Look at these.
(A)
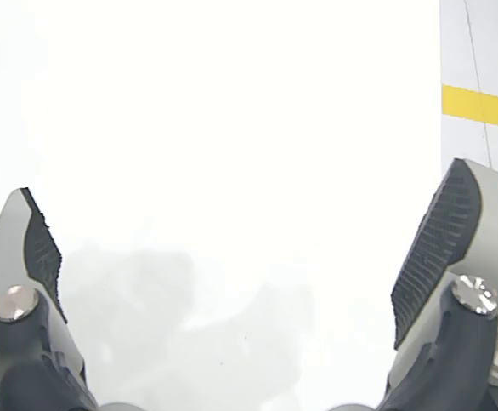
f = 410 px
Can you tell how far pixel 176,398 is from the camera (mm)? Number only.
214
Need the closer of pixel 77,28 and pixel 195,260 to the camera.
pixel 195,260
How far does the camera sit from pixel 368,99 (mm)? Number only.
286
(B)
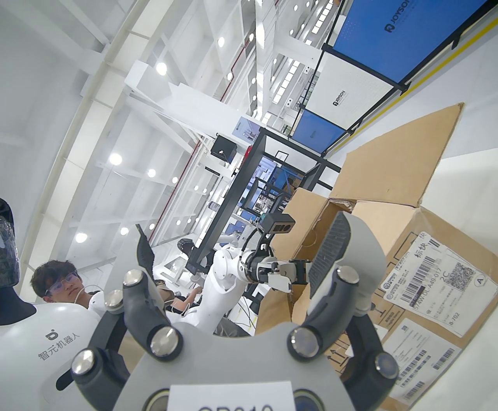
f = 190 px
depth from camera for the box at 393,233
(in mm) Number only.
200
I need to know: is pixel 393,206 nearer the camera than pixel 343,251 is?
nope
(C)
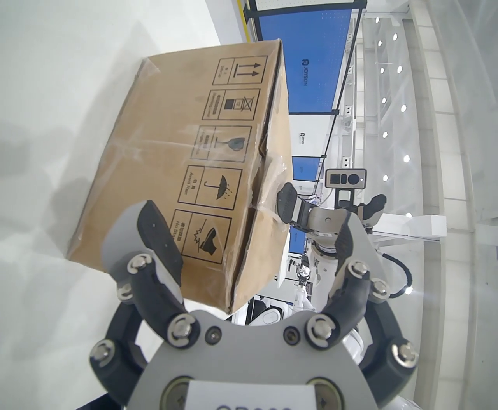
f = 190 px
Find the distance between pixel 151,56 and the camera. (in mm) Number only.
202
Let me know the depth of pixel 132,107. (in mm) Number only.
183
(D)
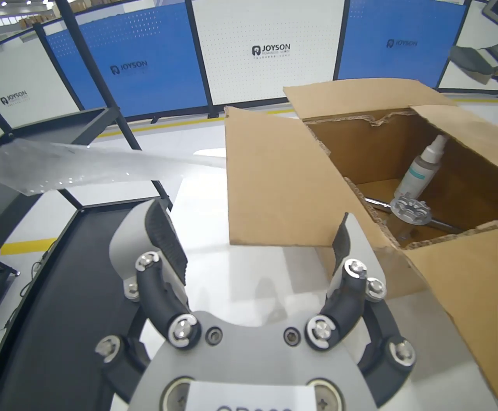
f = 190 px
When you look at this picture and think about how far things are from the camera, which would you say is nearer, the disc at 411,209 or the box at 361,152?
disc
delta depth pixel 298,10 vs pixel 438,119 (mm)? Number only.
1379
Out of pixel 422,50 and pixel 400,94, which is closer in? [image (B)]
pixel 422,50
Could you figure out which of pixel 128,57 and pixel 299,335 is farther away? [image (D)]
pixel 128,57
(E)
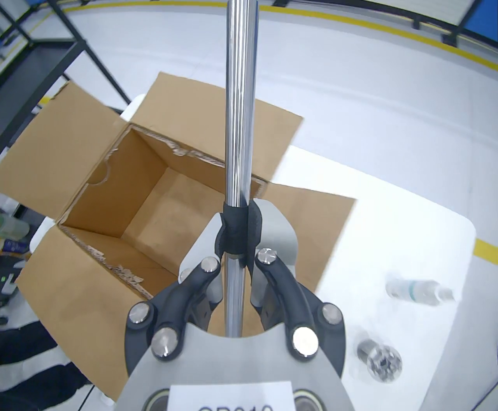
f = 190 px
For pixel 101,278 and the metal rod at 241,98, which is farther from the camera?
pixel 101,278
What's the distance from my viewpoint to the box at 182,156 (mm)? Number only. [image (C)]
153
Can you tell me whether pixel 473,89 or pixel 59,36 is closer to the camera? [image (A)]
pixel 59,36
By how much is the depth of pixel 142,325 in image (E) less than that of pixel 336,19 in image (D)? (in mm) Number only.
1638
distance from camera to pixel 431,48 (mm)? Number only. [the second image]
1637
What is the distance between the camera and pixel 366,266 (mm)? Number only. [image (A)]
248
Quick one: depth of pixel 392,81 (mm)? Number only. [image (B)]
2195
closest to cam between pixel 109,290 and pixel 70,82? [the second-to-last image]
pixel 109,290
